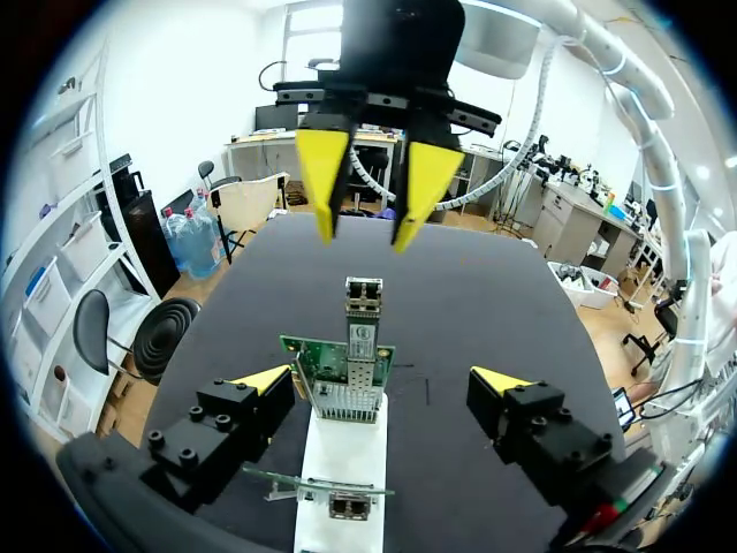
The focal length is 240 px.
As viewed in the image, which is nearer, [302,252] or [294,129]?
[302,252]

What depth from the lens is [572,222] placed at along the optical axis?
1329 mm

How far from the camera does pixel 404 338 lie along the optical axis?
1.045 ft

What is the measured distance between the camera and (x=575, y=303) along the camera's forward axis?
1443 mm

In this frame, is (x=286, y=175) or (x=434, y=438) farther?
(x=286, y=175)

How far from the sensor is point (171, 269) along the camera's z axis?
1.269m

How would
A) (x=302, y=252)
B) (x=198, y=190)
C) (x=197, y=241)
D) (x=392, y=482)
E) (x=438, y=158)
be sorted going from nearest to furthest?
(x=438, y=158)
(x=392, y=482)
(x=302, y=252)
(x=197, y=241)
(x=198, y=190)

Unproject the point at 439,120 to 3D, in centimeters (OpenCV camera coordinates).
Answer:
(3.3, -9.1, 11.1)

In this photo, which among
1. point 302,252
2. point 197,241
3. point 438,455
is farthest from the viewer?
point 197,241

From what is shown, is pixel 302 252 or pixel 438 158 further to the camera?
pixel 302 252

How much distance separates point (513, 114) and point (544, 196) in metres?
1.328

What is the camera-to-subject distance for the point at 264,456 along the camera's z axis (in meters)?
0.179

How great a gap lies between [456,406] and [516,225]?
2.535 m

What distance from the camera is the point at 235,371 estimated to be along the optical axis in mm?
249

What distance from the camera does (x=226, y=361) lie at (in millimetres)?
256

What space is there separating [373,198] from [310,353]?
2.517 metres

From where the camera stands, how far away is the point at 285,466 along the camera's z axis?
0.580 ft

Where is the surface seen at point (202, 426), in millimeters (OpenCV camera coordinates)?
(-55, 45, 49)

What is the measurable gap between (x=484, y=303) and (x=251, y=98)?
3366mm

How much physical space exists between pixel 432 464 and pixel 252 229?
2.011 metres

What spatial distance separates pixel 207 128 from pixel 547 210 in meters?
3.216

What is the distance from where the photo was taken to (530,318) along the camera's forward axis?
1.174 feet

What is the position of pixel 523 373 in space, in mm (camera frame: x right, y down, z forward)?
(201, 129, 278)
